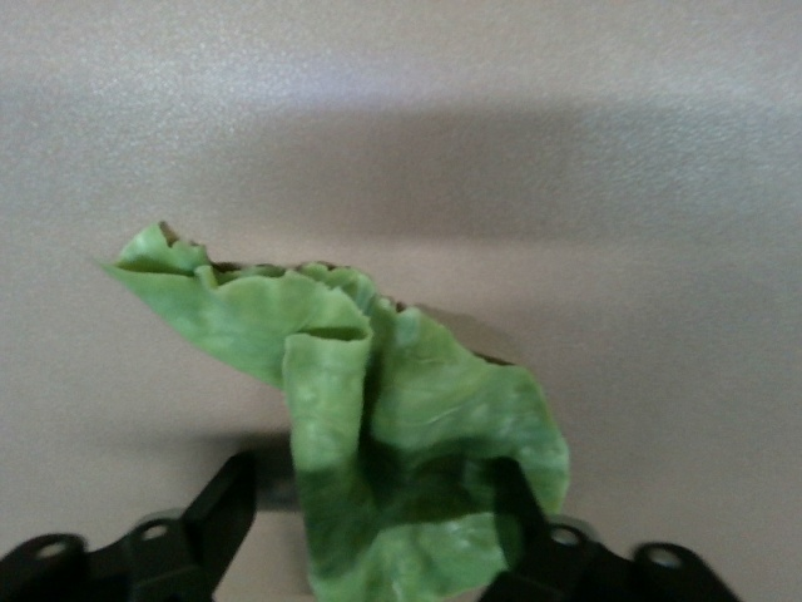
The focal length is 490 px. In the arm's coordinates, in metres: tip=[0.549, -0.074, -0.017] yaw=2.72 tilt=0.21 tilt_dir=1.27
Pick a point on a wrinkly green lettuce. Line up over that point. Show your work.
Wrinkly green lettuce: pixel (376, 414)
Where the gripper would land: (374, 490)
Gap right in the picture ~ 0.004 m
Gap up in the picture ~ 0.043 m
Picture right, in the arm's axes = (cos(yaw), sin(yaw)) = (cos(2.72), sin(2.72)) = (-0.912, 0.409)
Picture up, in the arm's axes = (-sin(yaw), cos(yaw)) = (-0.409, -0.912)
Move = gap right * picture right + gap up * picture up = 0.004 * (-0.912, 0.409) + 0.043 * (-0.409, -0.912) = (-0.021, -0.038) m
Target = tip + move = (0.549, -0.074) + (-0.021, -0.038) = (0.528, -0.112) m
Length of the move = sqrt((-0.021)**2 + (-0.038)**2) = 0.043 m
Lined up before moving (within 0.02 m)? 0.043 >= 0.02, so no
